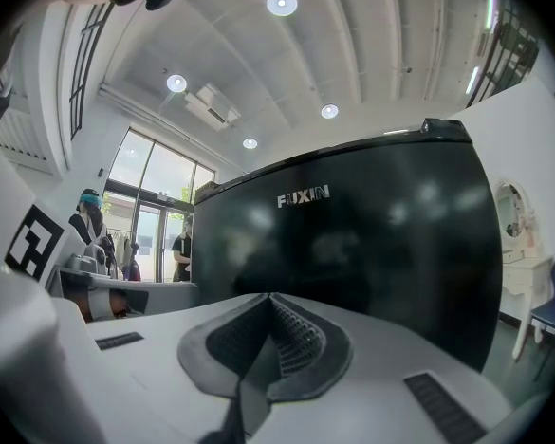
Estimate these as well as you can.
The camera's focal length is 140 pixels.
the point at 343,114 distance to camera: 4.55 m
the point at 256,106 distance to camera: 4.28 m
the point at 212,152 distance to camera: 4.89 m
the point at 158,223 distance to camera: 3.50 m
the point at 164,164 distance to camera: 3.73 m
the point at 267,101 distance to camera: 4.12 m
